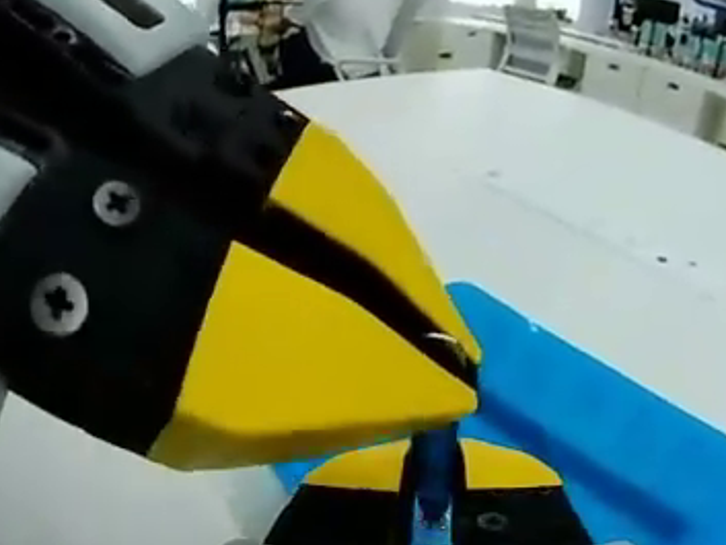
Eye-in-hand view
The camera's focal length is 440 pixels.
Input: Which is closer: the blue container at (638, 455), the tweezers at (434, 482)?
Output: The tweezers is nearer.
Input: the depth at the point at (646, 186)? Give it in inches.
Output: 16.9in.
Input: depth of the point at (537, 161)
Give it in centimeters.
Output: Approximately 47.1cm.
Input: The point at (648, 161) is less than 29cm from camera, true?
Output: no
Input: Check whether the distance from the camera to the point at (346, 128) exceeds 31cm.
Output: yes
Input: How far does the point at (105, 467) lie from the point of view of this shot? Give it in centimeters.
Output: Roughly 17.0cm from the viewpoint.
